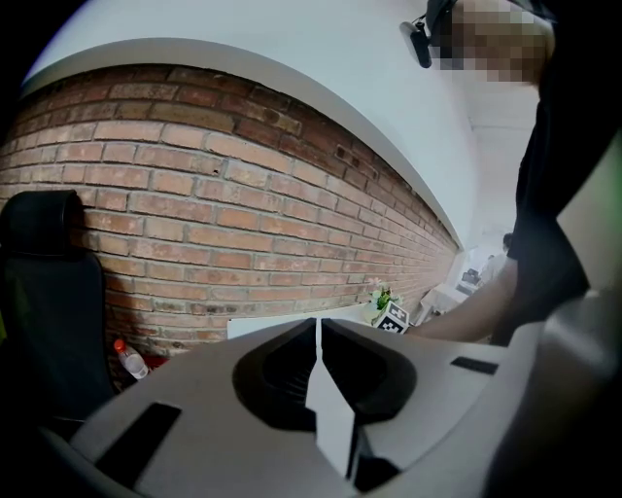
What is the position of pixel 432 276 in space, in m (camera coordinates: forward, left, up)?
(1.532, -1.514, -0.359)

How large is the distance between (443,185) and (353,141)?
2.139ft

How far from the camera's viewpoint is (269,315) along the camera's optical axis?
50.9cm

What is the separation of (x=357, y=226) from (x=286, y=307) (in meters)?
0.432

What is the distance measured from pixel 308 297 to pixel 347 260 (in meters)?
0.225

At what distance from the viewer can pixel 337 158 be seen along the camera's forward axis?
44.8 cm

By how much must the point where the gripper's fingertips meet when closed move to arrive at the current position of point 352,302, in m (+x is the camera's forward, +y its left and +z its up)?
(0.633, -0.203, -0.239)

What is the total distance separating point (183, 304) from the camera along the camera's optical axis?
344 mm

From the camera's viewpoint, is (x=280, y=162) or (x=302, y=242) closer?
(x=280, y=162)

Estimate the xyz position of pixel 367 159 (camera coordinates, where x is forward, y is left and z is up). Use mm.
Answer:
(506, -216, 351)

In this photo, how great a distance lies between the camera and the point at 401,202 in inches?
27.58

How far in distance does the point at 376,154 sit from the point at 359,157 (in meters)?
0.107

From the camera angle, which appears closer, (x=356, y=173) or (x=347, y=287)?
(x=356, y=173)

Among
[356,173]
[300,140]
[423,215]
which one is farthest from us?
[423,215]

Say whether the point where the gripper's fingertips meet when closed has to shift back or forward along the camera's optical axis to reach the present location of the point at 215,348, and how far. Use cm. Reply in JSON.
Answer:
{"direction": "back", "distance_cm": 4.9}

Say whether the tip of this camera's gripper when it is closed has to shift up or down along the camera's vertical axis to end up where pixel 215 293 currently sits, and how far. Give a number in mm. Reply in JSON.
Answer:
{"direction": "down", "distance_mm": 83}

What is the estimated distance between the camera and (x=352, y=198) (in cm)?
53.2

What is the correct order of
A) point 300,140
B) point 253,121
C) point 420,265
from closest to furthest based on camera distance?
1. point 253,121
2. point 300,140
3. point 420,265

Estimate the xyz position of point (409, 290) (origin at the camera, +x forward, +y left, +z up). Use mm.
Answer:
(1176, -886, -385)

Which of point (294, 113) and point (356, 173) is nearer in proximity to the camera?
point (294, 113)

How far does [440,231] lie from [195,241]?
1828 millimetres

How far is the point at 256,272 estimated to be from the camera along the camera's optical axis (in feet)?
1.434

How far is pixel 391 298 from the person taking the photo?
0.590 m

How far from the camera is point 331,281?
613 millimetres

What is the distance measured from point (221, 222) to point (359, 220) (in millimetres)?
493

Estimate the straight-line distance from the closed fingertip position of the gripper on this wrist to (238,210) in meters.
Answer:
0.358

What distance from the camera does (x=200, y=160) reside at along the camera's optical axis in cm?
27.4
